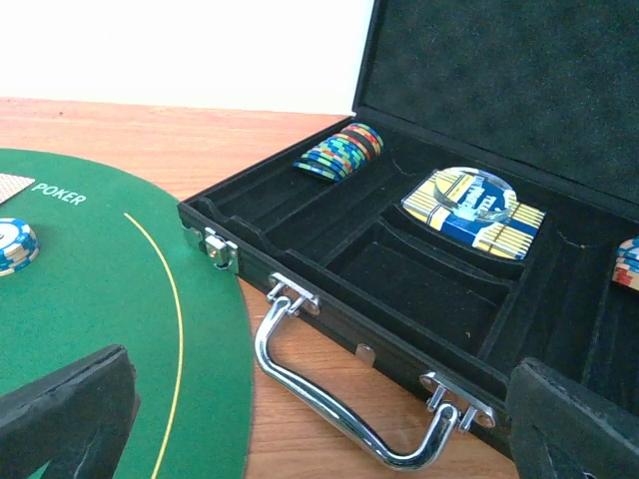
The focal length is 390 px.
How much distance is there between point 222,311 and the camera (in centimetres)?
23.1

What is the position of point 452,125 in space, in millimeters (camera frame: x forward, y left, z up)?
(331, -113, 97)

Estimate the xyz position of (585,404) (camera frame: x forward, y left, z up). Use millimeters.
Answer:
(69, -47, -29)

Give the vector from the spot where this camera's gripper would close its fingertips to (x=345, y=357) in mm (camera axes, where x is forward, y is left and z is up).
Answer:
(118, -13, -31)

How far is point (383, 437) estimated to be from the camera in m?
0.182

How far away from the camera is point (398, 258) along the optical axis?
26.3 centimetres

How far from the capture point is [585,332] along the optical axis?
0.214m

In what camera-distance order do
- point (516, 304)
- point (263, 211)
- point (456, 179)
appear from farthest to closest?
point (456, 179), point (263, 211), point (516, 304)

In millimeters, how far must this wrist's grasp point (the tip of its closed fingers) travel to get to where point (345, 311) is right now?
102

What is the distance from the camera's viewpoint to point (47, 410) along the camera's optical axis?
6.5cm

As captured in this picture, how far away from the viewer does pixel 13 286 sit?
23.2cm

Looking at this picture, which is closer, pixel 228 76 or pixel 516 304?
pixel 516 304

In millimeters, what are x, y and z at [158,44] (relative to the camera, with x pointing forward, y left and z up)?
(402, 168, 202)

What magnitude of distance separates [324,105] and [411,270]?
10.51 inches

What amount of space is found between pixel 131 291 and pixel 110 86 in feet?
0.993

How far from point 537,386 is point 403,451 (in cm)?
11.8

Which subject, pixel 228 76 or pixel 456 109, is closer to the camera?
pixel 456 109

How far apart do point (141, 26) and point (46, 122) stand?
0.138 meters

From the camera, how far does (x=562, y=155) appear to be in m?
0.294

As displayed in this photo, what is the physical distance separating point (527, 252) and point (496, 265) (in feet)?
0.087

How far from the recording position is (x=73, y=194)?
1.006 feet

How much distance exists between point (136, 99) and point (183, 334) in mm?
335

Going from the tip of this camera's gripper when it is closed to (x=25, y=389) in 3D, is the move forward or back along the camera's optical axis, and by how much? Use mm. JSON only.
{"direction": "back", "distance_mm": 28}

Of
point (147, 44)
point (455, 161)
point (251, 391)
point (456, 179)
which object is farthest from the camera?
point (147, 44)

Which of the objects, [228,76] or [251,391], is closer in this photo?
[251,391]

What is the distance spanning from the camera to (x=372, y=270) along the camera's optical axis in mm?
253

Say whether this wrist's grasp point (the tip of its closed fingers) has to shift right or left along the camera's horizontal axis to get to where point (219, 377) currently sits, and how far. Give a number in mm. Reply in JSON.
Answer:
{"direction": "left", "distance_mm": 53}
